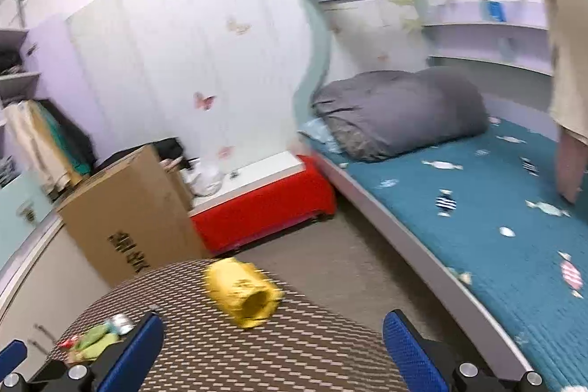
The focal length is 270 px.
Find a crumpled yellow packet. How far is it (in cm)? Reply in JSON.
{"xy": [243, 294], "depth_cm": 29.7}
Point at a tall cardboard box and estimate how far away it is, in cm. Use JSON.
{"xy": [130, 225], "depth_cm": 101.4}
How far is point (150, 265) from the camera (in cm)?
113.7
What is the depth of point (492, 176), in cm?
79.7
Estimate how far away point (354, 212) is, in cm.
161.2
